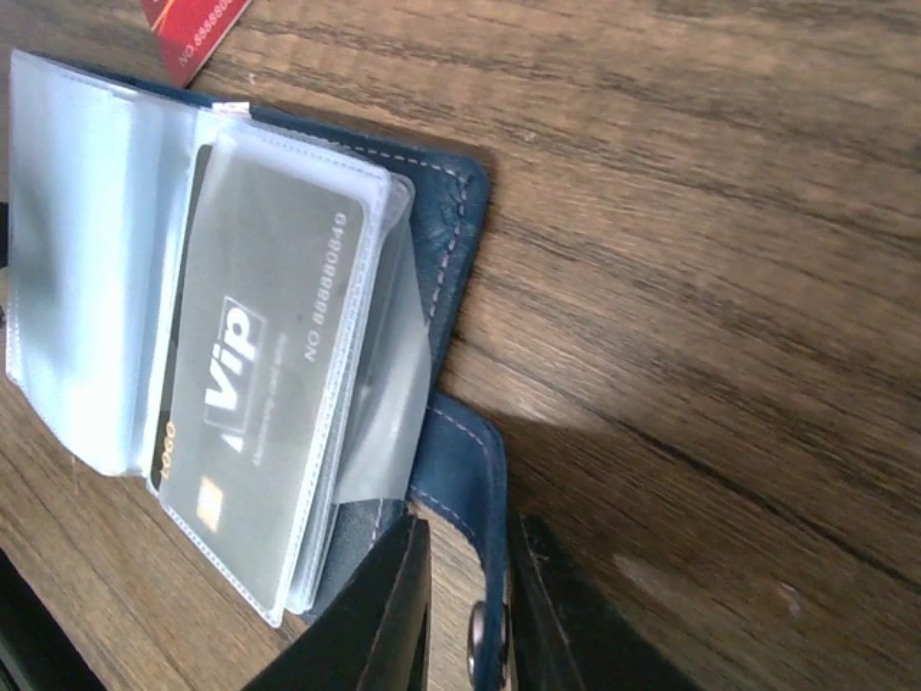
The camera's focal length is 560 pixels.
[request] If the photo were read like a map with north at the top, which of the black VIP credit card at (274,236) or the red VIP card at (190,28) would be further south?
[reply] the black VIP credit card
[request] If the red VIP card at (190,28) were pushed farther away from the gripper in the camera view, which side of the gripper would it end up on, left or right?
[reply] left
